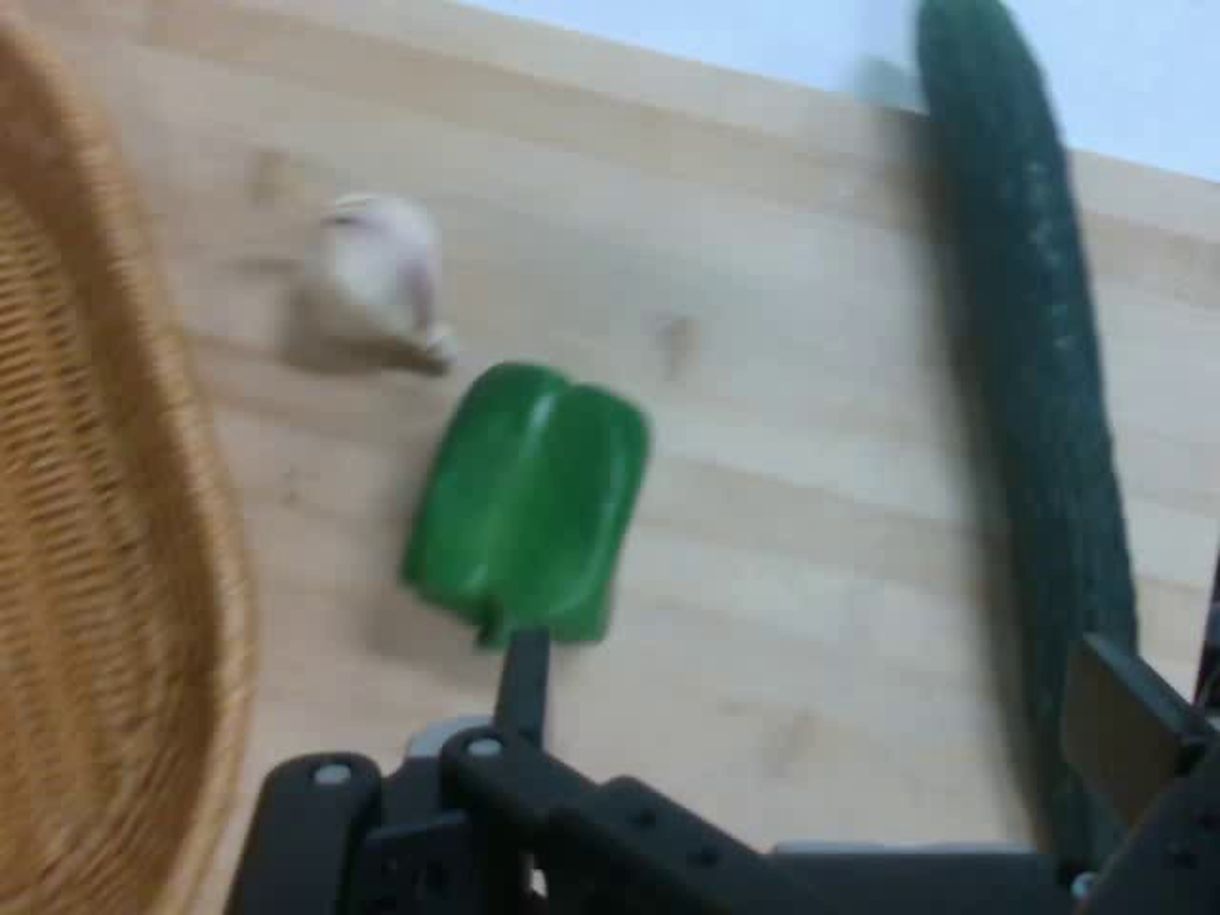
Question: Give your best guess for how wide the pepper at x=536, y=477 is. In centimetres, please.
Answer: 5.7 centimetres.

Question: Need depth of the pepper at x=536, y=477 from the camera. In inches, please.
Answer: 12.9 inches.

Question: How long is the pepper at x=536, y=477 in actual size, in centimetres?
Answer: 8.4 centimetres.

